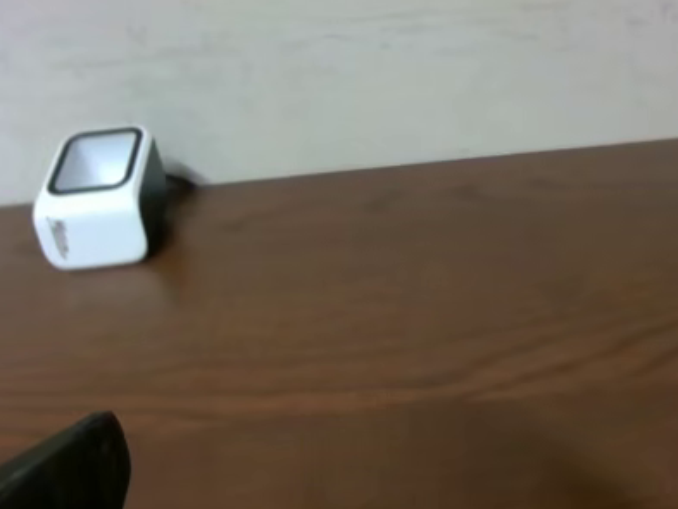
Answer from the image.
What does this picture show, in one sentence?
A small white device with a dark-edged square panel on top sits on a dark brown wood-grain surface against a pale wall.
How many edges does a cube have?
Twelve edges
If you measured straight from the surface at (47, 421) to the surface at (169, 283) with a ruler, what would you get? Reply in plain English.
Straight-line distance, the surface at (47, 421) to the surface at (169, 283): 137 mm.
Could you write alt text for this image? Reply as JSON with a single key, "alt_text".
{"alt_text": "Slightly blurry view of a small white device on a brown wooden surface beside a pale wall"}
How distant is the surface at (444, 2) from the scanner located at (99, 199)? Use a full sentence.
Between the scanner located at (99, 199) and the surface at (444, 2), the distance is 348 mm.
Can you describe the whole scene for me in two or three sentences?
A mostly bare, dark brown wood-grain surface fills most of the view, with a pale, whitish wall behind it. Near the left side, close to the wall, is a small white device with a dark-rimmed panel on its sloping top and a dark side. A black shape, probably part of the gripper, pokes in at the bottom left corner, and the image is a little blurry.
